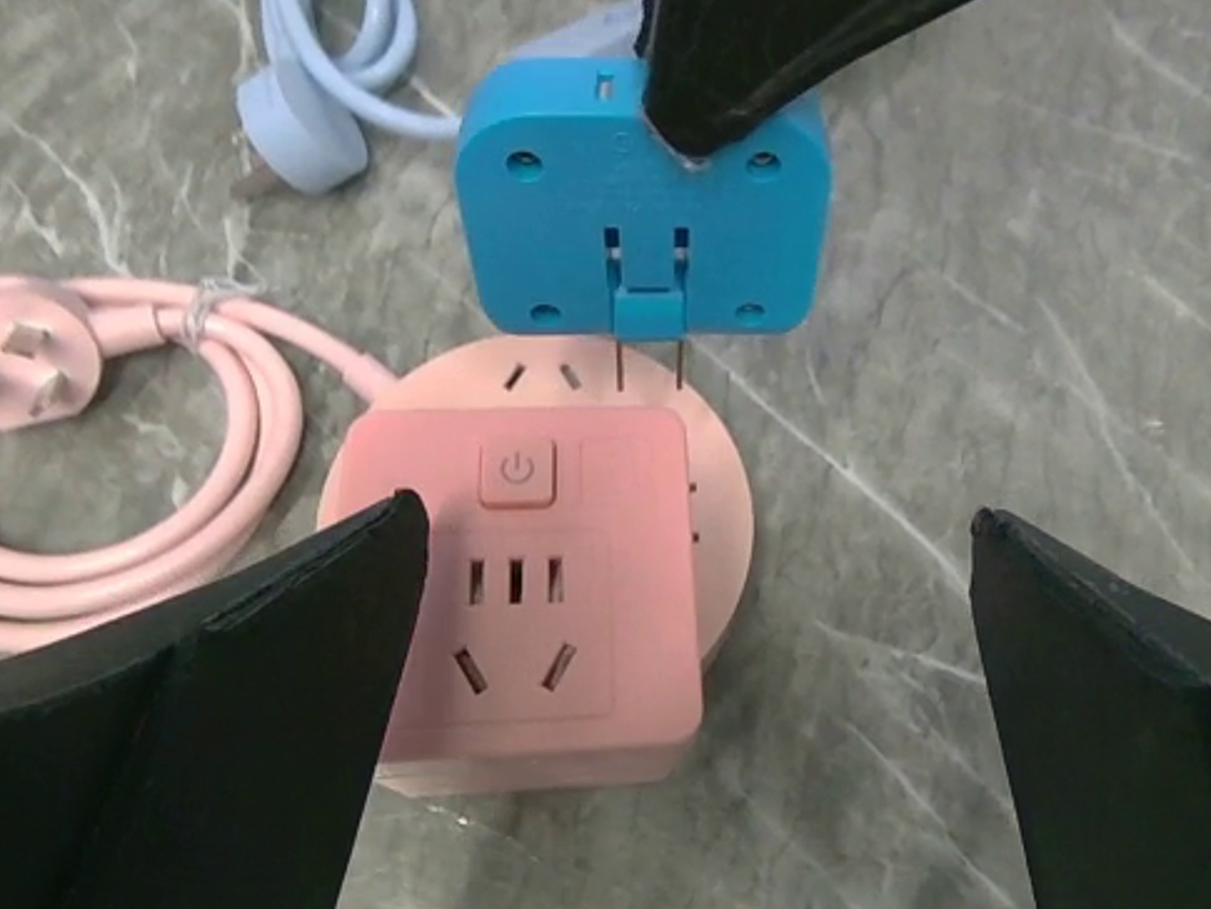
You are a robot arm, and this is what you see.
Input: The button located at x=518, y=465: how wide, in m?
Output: 0.012 meters
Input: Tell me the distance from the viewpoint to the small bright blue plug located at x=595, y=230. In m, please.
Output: 0.170 meters
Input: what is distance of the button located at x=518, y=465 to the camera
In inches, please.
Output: 6.6 inches
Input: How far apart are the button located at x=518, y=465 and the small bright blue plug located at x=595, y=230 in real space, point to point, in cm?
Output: 4.3 centimeters
